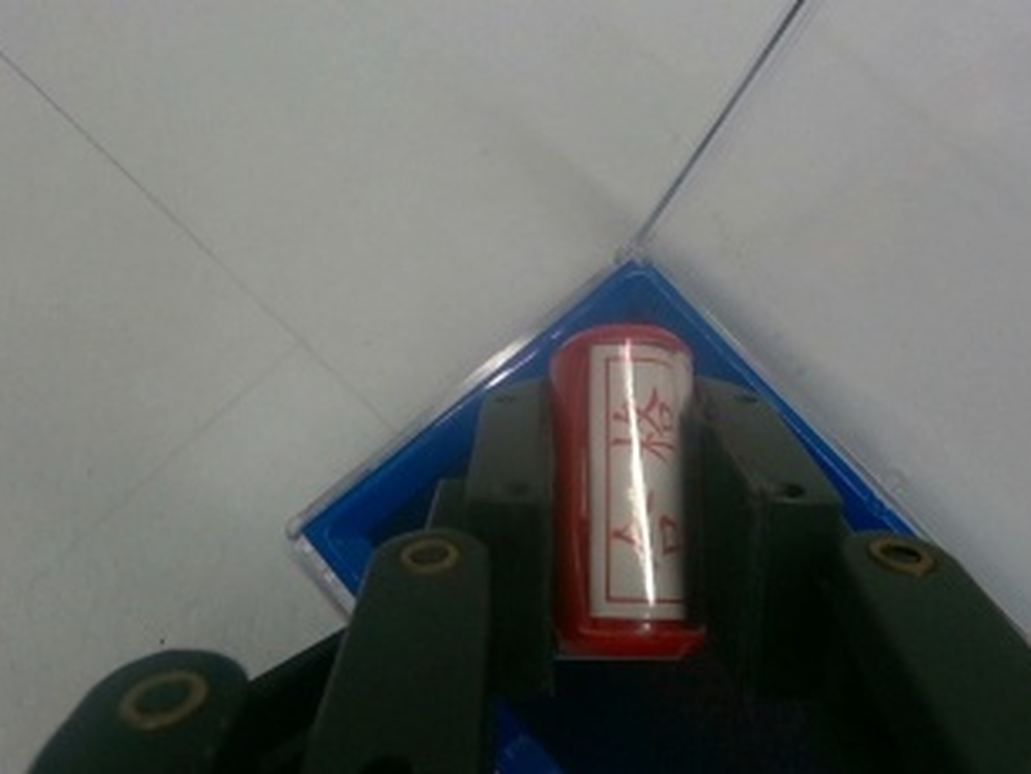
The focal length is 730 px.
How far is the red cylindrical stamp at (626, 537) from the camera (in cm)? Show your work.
Actual size ≈ 4.5 cm
Opposite edges: (621, 326), (630, 654)
Size in pixels = √((630 − 621)² + (654 − 326)²) = 328 px
Distance = focal length × actual size / size in pixels = 730 × 4.5 / 328 = 10.0 cm
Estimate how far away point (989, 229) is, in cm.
17.5
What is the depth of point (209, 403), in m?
0.147
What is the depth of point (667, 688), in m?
0.126
